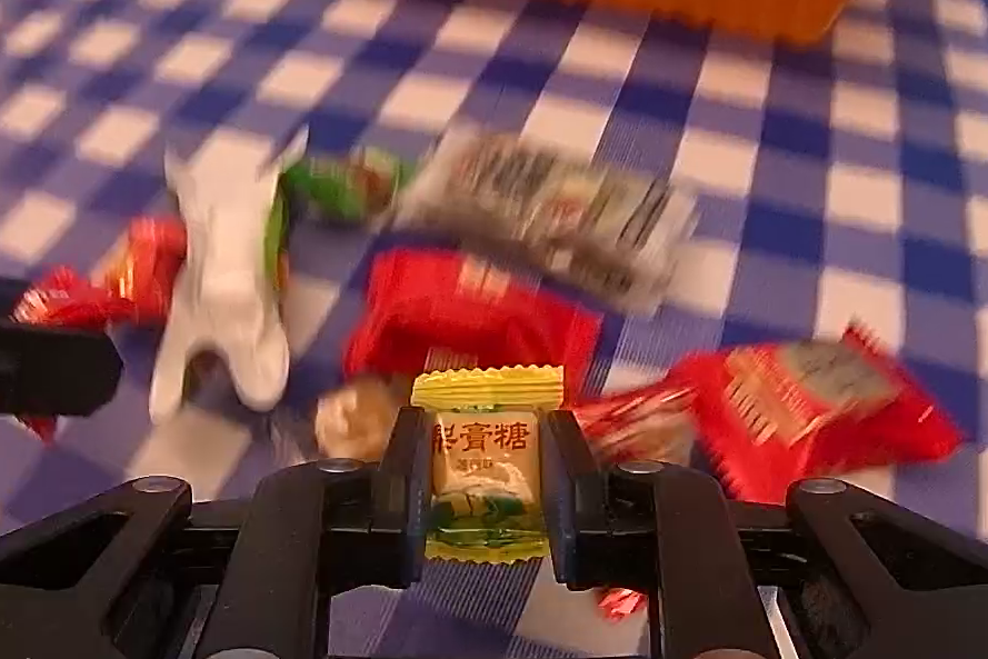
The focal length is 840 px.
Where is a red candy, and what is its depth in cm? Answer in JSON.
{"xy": [433, 307], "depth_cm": 21.4}
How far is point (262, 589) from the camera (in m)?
0.07
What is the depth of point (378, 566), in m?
0.09
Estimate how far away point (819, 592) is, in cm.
7.3
